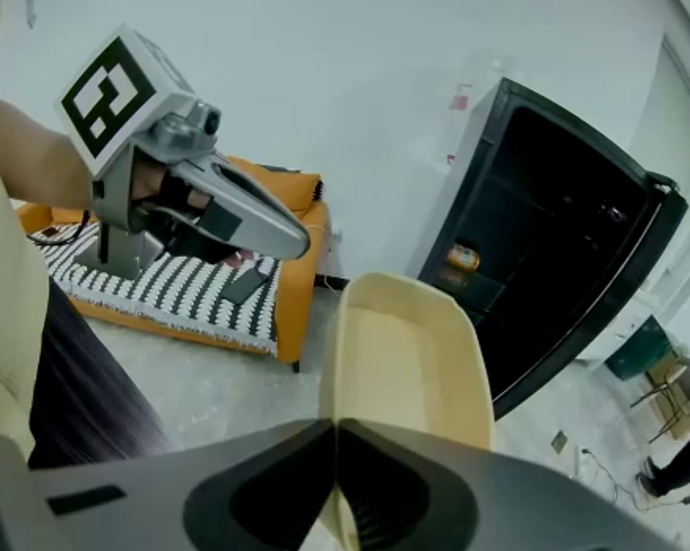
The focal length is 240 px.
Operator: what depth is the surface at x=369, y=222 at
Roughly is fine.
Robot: Roughly 116 cm from the viewpoint.
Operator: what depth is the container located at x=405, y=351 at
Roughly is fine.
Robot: Roughly 18 cm from the viewpoint.
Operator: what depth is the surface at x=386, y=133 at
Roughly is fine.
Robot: Roughly 91 cm from the viewpoint.
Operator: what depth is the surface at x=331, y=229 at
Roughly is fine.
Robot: Roughly 120 cm from the viewpoint.
